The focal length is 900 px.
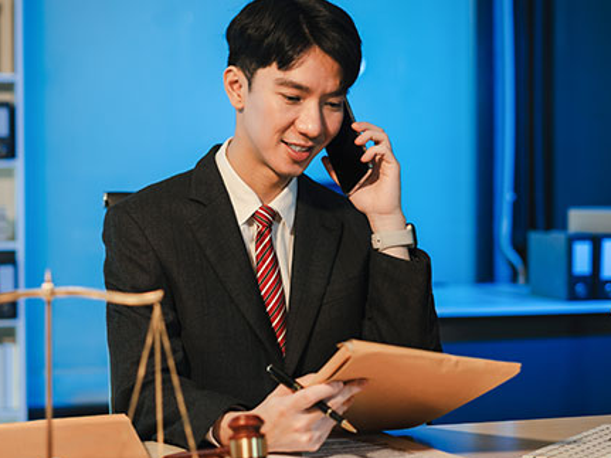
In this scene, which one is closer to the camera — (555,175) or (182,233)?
(182,233)

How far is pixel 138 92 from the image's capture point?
423 cm

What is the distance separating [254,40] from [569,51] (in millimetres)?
3206

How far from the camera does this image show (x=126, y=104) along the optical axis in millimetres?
4223

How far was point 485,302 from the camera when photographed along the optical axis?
142 inches

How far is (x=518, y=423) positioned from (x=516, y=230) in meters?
2.90

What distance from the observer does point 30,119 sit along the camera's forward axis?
4.13m

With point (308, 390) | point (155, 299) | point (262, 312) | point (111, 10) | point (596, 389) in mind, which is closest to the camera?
point (155, 299)

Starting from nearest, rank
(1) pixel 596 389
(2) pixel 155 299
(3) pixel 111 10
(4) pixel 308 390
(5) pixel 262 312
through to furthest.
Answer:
(2) pixel 155 299 < (4) pixel 308 390 < (5) pixel 262 312 < (1) pixel 596 389 < (3) pixel 111 10

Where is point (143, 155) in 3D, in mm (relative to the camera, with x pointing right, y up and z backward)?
(-763, 348, -4241)

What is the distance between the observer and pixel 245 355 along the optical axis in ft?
5.42

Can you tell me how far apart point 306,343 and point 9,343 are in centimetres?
241

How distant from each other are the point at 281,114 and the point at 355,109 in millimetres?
2877

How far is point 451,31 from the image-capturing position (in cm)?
449

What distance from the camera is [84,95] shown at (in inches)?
164

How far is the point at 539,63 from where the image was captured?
439cm

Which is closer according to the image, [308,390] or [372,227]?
[308,390]

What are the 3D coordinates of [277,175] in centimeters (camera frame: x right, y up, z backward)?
(-5, 10, -174)

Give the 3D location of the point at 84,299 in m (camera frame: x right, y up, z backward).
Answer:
(-1.04, -0.33, -4.23)

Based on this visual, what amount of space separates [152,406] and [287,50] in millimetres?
660

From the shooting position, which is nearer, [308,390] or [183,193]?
[308,390]

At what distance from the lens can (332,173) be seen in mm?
1933

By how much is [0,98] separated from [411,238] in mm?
2692
